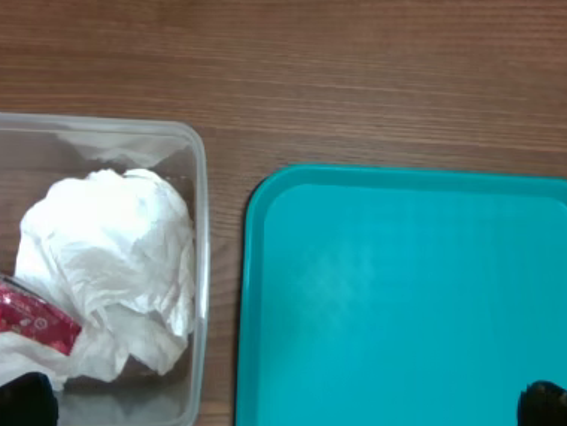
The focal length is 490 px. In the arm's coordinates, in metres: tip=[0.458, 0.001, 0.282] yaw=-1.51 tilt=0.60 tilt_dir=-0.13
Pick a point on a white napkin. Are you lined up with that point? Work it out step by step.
White napkin: at (106, 244)
Where the gripper would land if lowered vertically: (241, 322)
Gap right in the image ≈ -0.098 m
Gap up in the image ≈ 0.056 m
Image right, in the arm's axes = (cos(yaw), sin(yaw)) = (cos(-1.51), sin(-1.51)) = (0.061, -0.998)
Image up, in the arm's axes = (-sin(yaw), cos(yaw)) = (0.998, 0.061)
Move = gap right · image right + gap up · image up = -0.098 · (0.061, -0.998) + 0.056 · (0.998, 0.061) = (0.050, 0.101) m
Goal = tip + move = (0.458, 0.001) + (0.050, 0.101) = (0.508, 0.102) m
Distance to move = √(0.050² + 0.101²) = 0.113 m
Lined up (within 0.02 m)? 0.113 ≥ 0.02, so no
